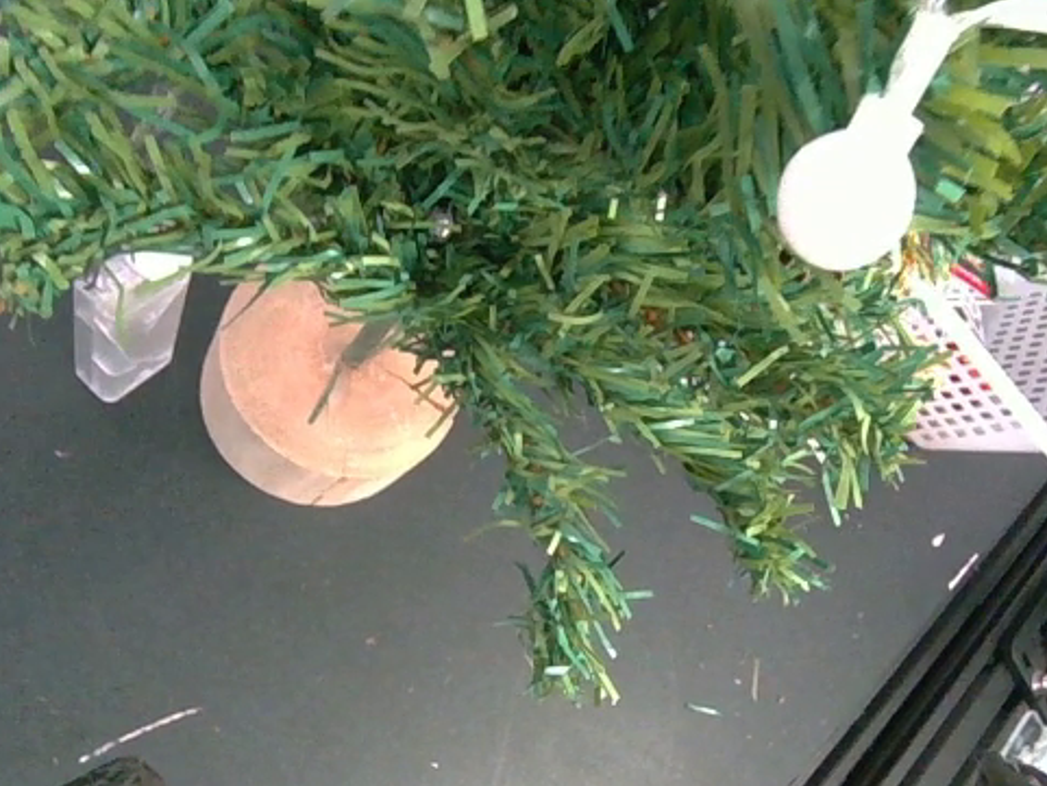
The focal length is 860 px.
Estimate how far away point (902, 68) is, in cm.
9.3
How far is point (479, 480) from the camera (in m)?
0.399
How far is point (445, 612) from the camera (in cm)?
37.7
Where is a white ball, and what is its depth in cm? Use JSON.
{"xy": [845, 201], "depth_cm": 9.6}
